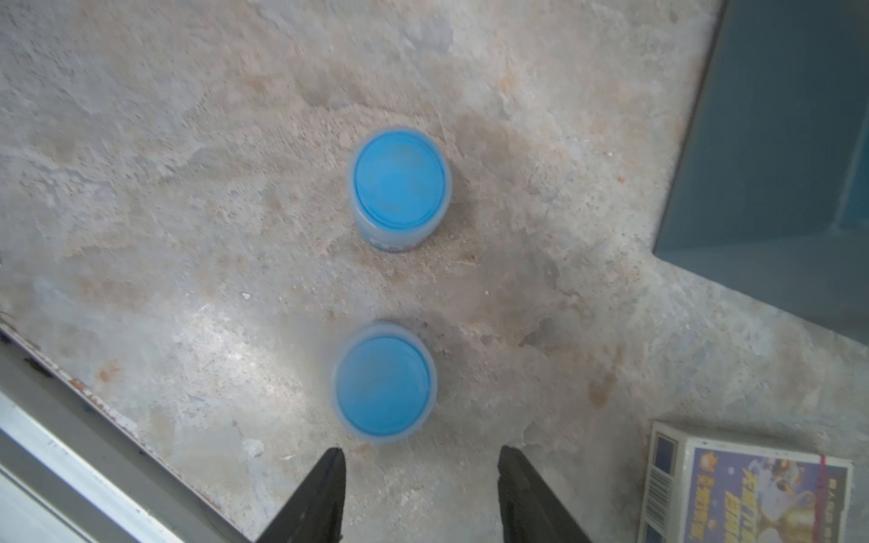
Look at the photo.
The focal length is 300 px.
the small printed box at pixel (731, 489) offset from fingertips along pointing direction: 1.8 centimetres
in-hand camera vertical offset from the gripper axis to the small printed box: down by 4.2 centimetres
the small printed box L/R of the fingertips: right
